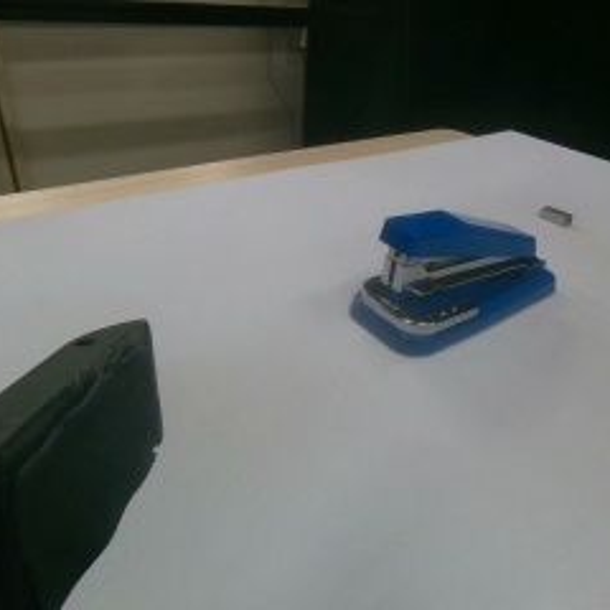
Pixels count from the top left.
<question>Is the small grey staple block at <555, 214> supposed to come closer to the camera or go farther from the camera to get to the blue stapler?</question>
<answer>closer</answer>
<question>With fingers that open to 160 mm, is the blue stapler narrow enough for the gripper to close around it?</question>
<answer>yes</answer>
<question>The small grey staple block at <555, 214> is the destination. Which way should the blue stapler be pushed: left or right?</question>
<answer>right</answer>
